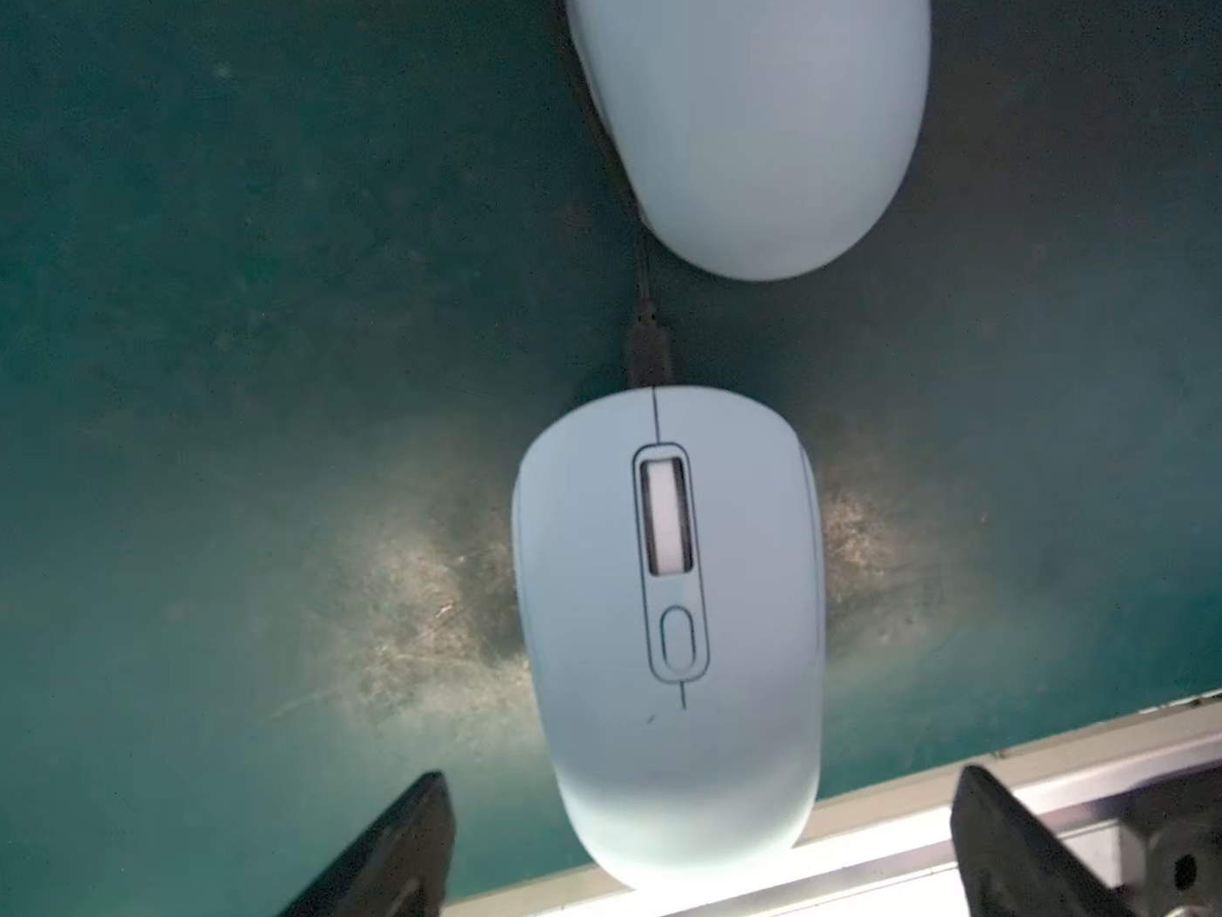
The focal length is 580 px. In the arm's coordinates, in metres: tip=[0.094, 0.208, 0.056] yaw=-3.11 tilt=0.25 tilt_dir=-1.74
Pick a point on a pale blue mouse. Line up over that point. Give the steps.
Pale blue mouse: pixel (667, 625)
Where the gripper would land: (716, 785)
Error right in the picture ~ -0.008 m
Error up in the picture ~ 0.026 m
Picture right, in the arm's axes = (cos(yaw), sin(yaw)) = (cos(-3.11), sin(-3.11)) = (-1.000, -0.032)
Picture up, in the arm's axes = (-sin(yaw), cos(yaw)) = (0.032, -1.000)
Move = error right * picture right + error up * picture up = -0.008 * (-1.000, -0.032) + 0.026 * (0.032, -1.000) = (0.009, -0.026) m
Goal = tip + move = (0.094, 0.208) + (0.009, -0.026) = (0.103, 0.182) m
Length of the move = sqrt(0.009**2 + (-0.026)**2) = 0.028 m
Lined up already (within 0.02 m)? 0.028 >= 0.02, so no
